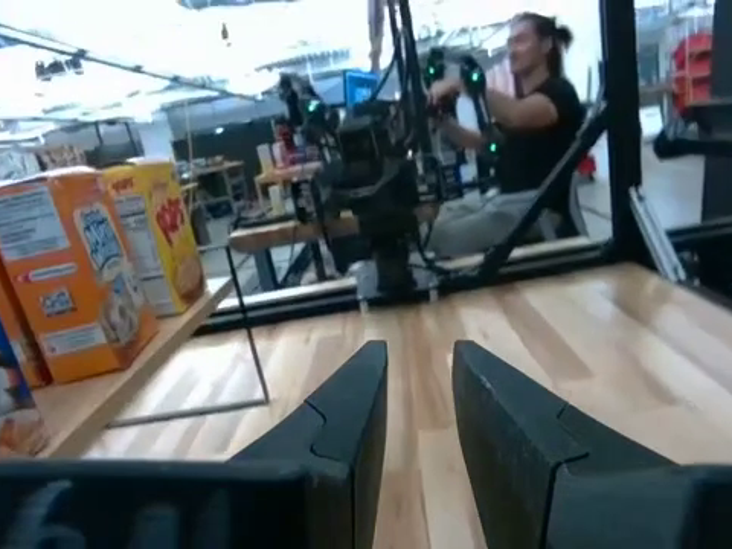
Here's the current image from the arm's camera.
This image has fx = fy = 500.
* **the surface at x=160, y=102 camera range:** 464.6cm.
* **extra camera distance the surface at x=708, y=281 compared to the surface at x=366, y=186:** 14.4cm.
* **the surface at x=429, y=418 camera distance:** 45.9cm.
